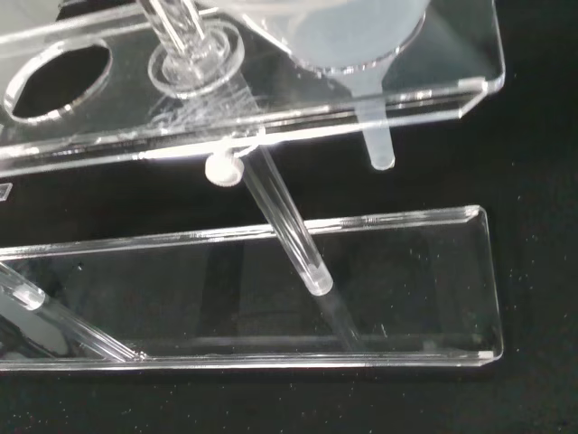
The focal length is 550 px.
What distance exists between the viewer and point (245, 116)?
0.559 ft

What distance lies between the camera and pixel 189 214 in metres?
0.41

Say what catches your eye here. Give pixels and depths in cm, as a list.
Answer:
- base plate (254, 299): 34.6 cm

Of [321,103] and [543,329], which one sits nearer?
[321,103]

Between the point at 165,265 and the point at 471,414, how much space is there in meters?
0.22

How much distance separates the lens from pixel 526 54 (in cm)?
40.3

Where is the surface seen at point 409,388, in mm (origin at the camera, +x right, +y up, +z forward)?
(62, -90, 292)

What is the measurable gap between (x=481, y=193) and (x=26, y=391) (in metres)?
0.32

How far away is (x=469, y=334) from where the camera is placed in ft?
0.97

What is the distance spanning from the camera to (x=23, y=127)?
0.653 feet

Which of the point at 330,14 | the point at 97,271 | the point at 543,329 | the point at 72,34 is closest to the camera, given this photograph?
the point at 330,14

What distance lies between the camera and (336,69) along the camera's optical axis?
16.6 centimetres

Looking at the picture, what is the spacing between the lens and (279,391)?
31.2cm

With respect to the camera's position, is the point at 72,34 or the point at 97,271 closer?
the point at 72,34

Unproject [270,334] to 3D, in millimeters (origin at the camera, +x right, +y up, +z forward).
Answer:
(-12, -70, 330)

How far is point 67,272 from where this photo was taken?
406mm

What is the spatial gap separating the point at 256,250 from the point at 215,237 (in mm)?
35

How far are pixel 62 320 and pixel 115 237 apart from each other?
0.07 meters
